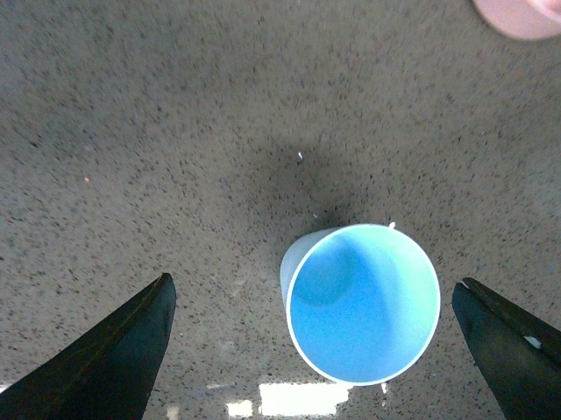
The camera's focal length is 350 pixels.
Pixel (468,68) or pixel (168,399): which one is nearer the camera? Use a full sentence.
Of the two, pixel (468,68) and pixel (168,399), the one nearest the camera is pixel (168,399).
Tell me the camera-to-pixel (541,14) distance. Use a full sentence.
Measured from the camera, pixel (541,14) is 9.0 inches away.
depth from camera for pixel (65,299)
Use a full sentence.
From where the picture was taken, pixel (65,299) is about 8.6 inches away.
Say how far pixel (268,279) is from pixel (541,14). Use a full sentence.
Between pixel (268,279) and pixel (541,14), the distance is 10.0 inches.
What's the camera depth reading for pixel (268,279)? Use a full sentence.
The camera is separated from pixel (268,279) by 9.5 inches.
